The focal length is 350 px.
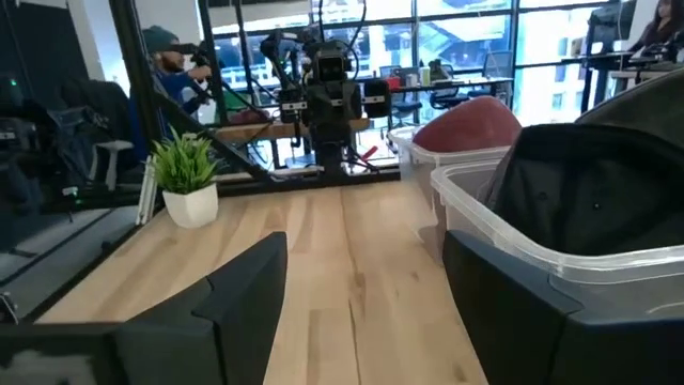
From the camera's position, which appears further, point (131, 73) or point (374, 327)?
point (131, 73)

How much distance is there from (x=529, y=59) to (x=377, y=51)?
5.375ft

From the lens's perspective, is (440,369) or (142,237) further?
(142,237)

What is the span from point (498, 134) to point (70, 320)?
0.540 metres

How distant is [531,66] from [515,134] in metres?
4.027

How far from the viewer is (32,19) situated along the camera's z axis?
2.396 m

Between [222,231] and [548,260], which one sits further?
[222,231]

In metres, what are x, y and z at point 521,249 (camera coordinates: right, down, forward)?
(0.094, 0.029, 0.180)

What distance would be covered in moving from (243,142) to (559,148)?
1.629 meters

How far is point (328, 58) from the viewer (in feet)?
1.860

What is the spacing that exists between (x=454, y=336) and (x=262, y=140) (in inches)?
62.89

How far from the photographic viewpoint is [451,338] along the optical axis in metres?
0.323

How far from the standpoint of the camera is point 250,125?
1.787 metres

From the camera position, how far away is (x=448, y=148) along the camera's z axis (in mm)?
409

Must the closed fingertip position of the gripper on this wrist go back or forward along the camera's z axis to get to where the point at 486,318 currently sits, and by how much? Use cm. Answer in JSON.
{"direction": "back", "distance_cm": 2.6}

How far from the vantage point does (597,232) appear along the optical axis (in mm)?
320

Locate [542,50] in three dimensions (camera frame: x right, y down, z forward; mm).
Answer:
(2159, -1518, 3668)

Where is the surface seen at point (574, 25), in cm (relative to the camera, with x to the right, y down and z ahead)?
(241.8, -173.2, 354.1)

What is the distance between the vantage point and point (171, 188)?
23.39 inches

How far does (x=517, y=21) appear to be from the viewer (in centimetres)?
360.9

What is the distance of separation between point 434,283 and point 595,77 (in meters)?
4.336

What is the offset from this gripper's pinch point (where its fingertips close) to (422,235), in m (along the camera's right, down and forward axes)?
(0.112, 0.045, 0.405)

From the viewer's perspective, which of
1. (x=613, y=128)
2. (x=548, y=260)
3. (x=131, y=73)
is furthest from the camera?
(x=131, y=73)

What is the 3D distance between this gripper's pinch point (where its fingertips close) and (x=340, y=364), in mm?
238

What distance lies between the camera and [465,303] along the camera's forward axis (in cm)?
9.3

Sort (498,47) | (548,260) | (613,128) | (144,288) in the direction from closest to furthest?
(548,260), (613,128), (144,288), (498,47)

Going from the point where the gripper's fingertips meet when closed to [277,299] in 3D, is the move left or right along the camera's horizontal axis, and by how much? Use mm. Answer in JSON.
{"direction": "left", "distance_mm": 27}
